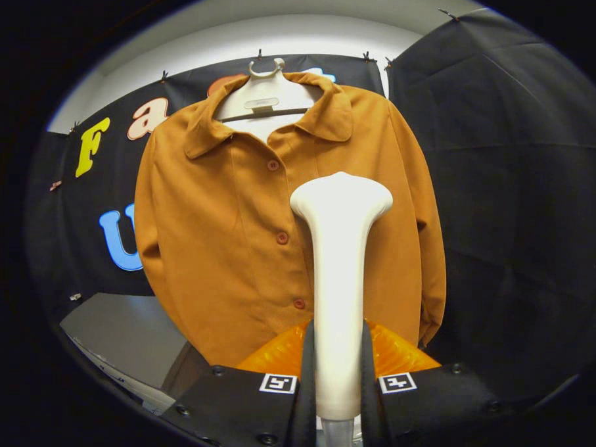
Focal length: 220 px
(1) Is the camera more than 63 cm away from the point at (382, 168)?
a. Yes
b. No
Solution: b.
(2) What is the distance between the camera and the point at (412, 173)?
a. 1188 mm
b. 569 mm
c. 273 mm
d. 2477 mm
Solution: c.
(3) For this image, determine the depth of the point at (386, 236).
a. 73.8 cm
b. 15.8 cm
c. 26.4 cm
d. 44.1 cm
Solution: c.
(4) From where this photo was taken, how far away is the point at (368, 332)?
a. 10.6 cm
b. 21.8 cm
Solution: a.
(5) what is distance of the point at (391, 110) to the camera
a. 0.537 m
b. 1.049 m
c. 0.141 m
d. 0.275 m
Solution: d.
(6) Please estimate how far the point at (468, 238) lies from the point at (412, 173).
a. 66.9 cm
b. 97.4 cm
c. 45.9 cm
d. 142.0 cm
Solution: c.
